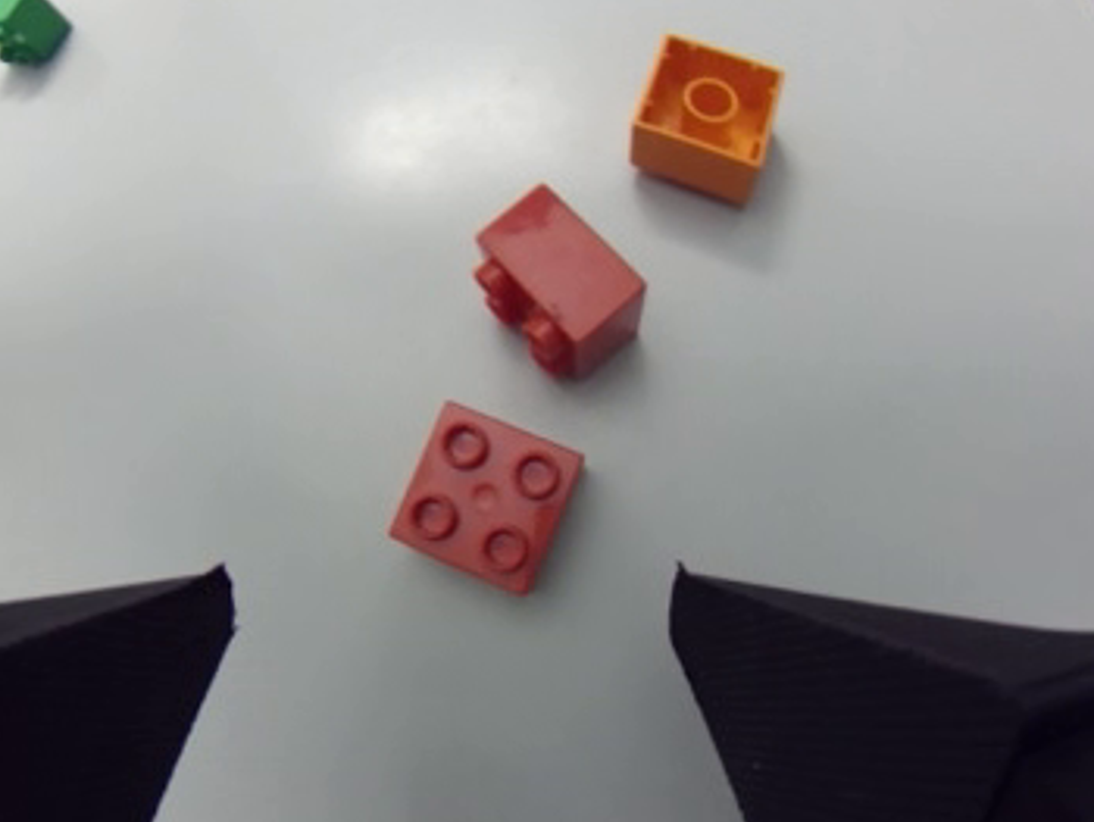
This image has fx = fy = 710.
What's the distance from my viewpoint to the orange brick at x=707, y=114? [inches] 6.2 inches or so.
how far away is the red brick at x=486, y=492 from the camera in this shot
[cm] The camera is 14.3 centimeters from the red brick at x=486, y=492.
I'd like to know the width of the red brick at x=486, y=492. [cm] I'd put it at 3.2 centimeters.
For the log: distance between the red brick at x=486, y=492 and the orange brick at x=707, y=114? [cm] That's roughly 10.8 centimeters.
